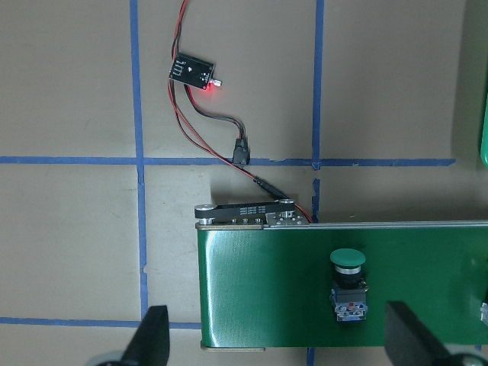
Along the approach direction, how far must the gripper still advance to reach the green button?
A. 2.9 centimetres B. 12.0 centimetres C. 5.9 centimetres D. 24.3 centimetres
D. 24.3 centimetres

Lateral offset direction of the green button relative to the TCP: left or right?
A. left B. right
B. right

